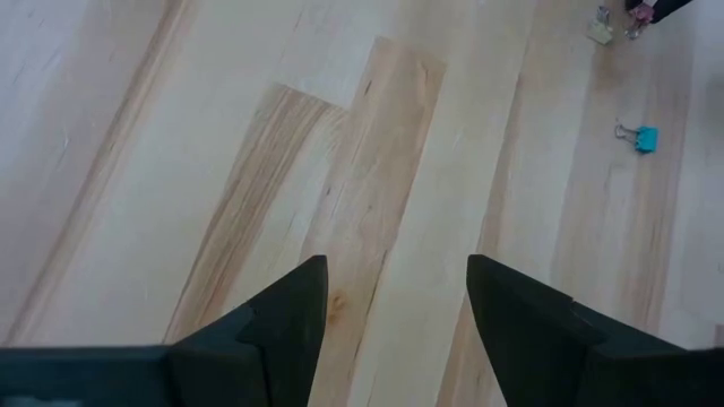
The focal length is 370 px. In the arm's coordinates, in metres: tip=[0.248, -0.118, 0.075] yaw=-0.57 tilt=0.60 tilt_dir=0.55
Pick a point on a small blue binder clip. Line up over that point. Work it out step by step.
Small blue binder clip: at (641, 137)
Where the gripper would land: (344, 272)
Gap right in the image: about 0.185 m
Gap up in the image: about 0.082 m
Image right, in the arm's axes = (cos(yaw), sin(yaw)) = (cos(-0.57), sin(-0.57)) = (0.842, -0.540)
Image up, in the arm's axes = (-sin(yaw), cos(yaw)) = (0.540, 0.842)
Move = gap right * image right + gap up * image up = 0.185 * (0.842, -0.540) + 0.082 * (0.540, 0.842) = (0.200, -0.031) m
Goal = tip + move = (0.248, -0.118) + (0.200, -0.031) = (0.448, -0.149) m
Distance to move = sqrt(0.200^2 + (-0.031)^2) = 0.202 m
Already lined up (within 0.02 m)? 0.202 >= 0.02, so no
